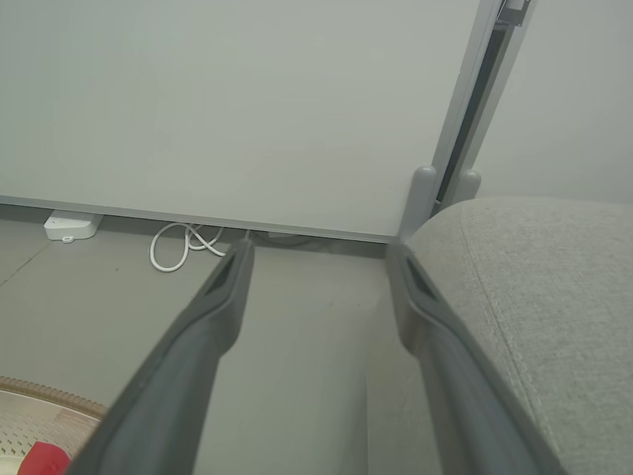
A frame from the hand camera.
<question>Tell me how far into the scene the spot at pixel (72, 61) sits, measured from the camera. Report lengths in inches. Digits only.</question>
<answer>20.7</answer>
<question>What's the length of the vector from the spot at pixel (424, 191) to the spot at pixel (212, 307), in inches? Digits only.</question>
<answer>23.4</answer>
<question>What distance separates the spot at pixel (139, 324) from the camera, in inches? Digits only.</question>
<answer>22.6</answer>
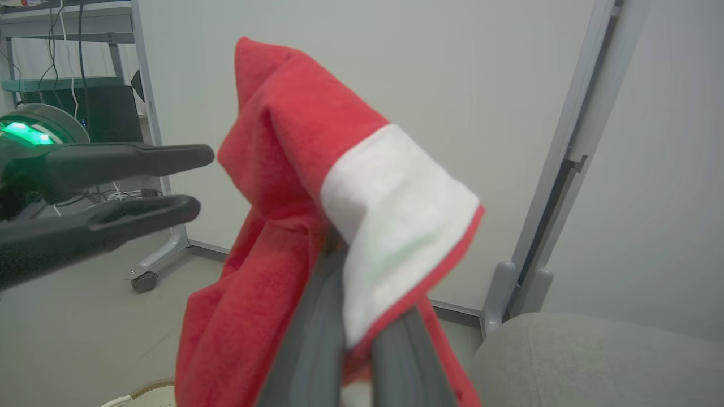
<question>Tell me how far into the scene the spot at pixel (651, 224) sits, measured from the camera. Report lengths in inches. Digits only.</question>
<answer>20.5</answer>
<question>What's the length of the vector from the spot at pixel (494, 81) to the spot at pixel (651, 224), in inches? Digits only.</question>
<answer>16.8</answer>
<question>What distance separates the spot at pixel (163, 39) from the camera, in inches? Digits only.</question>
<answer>25.9</answer>
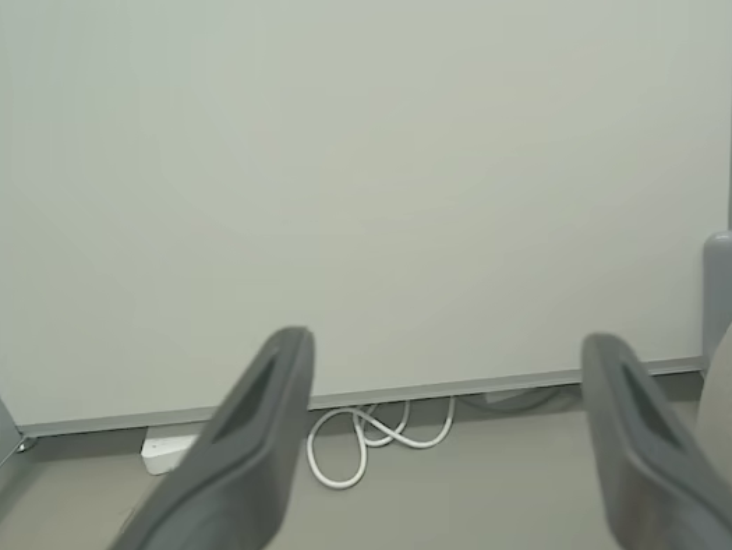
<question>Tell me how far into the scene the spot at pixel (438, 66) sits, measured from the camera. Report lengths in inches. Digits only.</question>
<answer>26.8</answer>
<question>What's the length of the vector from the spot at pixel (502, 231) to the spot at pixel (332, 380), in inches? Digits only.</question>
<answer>11.5</answer>
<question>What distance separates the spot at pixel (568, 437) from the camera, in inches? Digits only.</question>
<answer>32.2</answer>
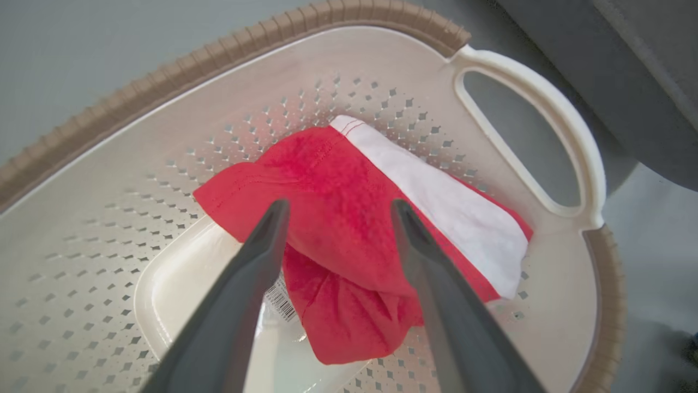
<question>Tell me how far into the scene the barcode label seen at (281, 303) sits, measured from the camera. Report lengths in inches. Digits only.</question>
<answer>8.9</answer>
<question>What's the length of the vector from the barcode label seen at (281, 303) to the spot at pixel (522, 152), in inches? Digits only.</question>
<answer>12.4</answer>
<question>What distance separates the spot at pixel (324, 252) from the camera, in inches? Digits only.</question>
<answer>6.4</answer>
